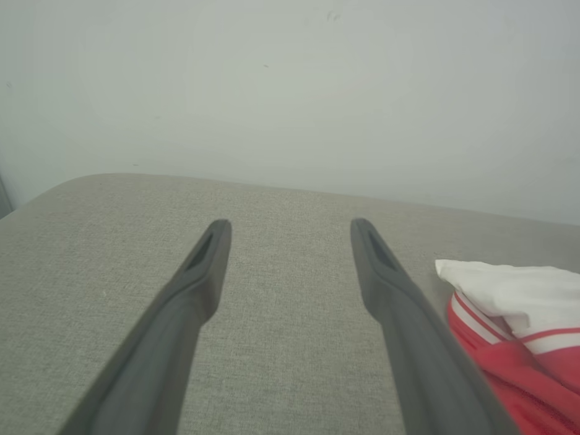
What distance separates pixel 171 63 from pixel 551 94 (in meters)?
0.710

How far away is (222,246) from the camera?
92 mm

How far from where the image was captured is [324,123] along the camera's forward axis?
1.910ft

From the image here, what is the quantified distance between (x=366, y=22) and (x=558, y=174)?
512 mm

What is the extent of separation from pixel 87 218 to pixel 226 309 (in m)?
0.222

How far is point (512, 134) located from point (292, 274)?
1.836ft

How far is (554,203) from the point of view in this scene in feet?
2.089

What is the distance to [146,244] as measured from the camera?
32.1 centimetres

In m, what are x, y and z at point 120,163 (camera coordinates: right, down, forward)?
(-0.364, -0.117, 0.652)

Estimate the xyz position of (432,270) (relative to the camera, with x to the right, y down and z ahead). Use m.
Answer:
(0.154, 0.057, 0.323)

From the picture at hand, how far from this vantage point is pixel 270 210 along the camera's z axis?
405 mm

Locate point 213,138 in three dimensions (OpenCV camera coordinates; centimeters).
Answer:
(-15.6, -15.9, 61.2)

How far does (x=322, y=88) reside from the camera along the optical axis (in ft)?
1.803

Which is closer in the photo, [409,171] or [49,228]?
[49,228]

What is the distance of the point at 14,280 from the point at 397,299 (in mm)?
338

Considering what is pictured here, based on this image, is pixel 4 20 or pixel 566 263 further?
pixel 4 20

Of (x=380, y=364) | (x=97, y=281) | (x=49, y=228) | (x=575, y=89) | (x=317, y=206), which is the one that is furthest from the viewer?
(x=575, y=89)

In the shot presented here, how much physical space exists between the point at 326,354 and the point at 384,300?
0.175 m

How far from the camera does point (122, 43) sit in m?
0.531

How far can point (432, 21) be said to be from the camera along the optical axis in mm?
485

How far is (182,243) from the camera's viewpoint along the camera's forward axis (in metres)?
0.326

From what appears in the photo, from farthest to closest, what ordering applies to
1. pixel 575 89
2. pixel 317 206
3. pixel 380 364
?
pixel 575 89
pixel 317 206
pixel 380 364
